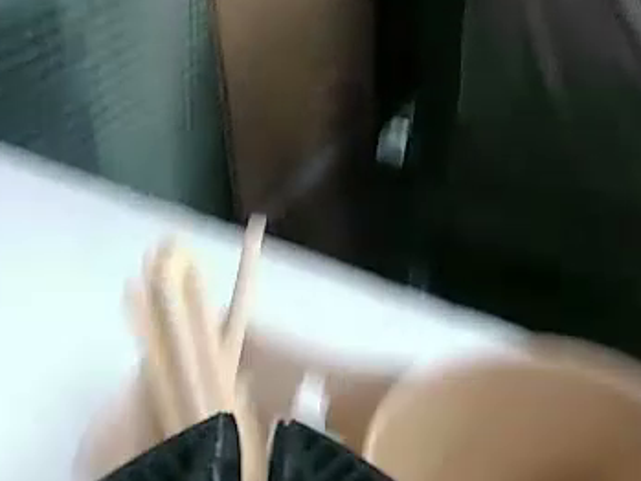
### How far is the point at (70,480) from me, looking through this camera? Tell me briefly.
14.7 inches or so.

### please estimate depth for the point at (103,212)
Tell me briefly.
21.4 inches, roughly.

### How much distance separates the camera from the point at (17,39)? Tell me briefly.
Roughly 36.8 inches.

### What is the depth separation between the point at (57,357) and the point at (131,67), the farther of the two? Tell me briefly.
26.8 inches.

